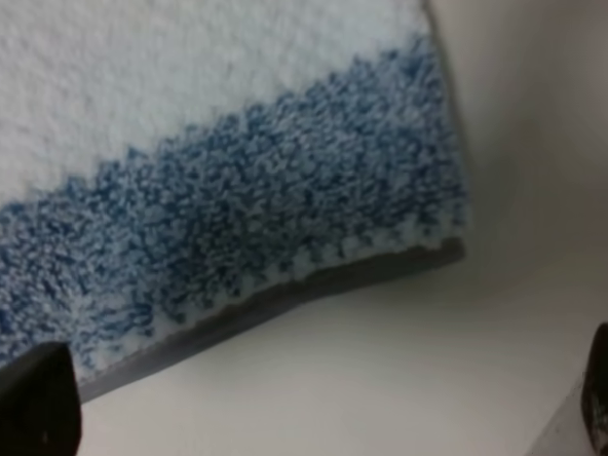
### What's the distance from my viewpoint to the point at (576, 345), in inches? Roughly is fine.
It's roughly 8 inches from the lens.

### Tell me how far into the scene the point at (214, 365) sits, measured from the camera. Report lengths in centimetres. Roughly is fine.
Depth: 19 centimetres.

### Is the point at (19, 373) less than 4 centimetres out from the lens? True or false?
False

